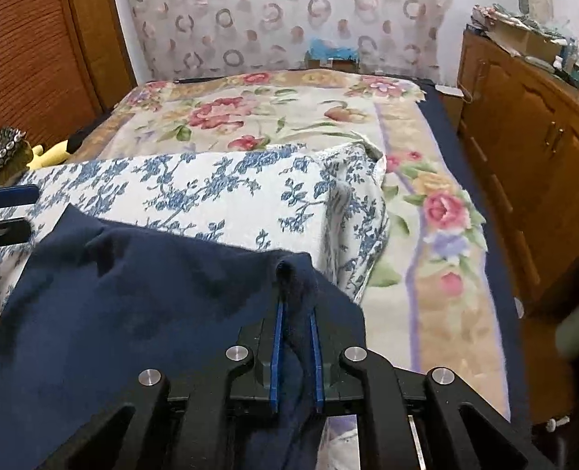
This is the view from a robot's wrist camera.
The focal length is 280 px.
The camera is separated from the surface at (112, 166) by 0.270 metres.
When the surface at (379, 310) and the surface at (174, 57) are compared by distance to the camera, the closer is the surface at (379, 310).
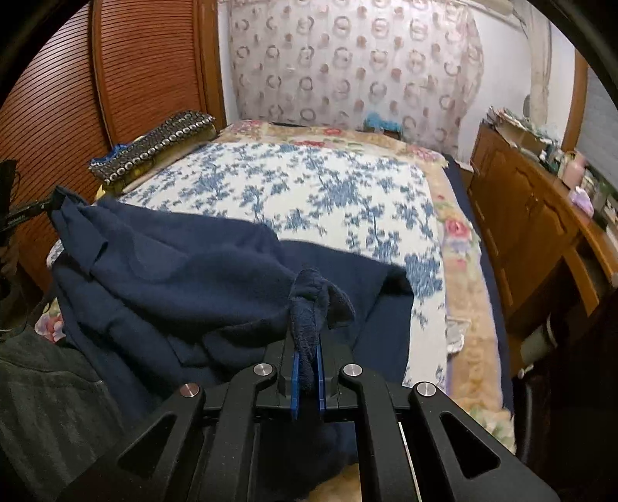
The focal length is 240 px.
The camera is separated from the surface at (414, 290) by 0.196 metres.
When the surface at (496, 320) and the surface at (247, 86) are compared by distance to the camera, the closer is the surface at (496, 320).
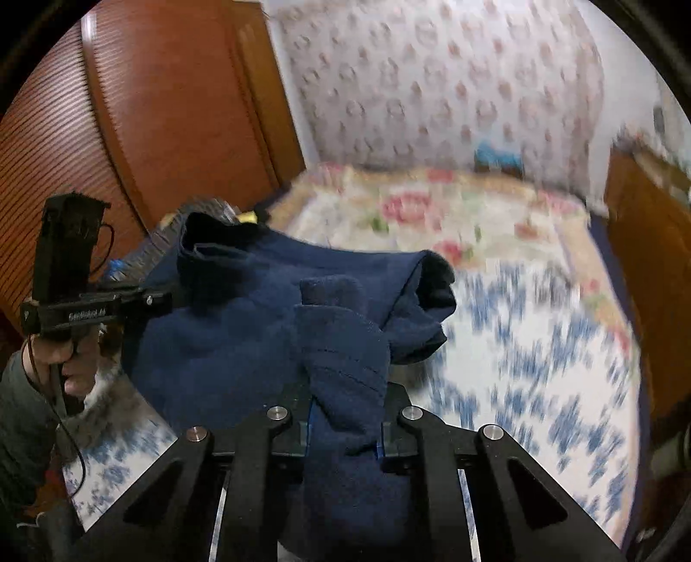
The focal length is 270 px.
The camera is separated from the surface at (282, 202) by 1.047 metres.
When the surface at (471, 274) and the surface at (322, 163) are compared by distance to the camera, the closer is the surface at (471, 274).
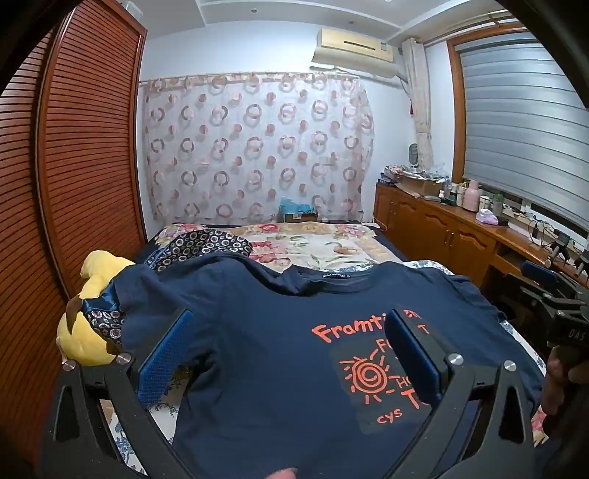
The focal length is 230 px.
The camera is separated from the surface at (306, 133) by 1.905 metres.
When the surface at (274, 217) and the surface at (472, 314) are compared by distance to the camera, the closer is the surface at (472, 314).
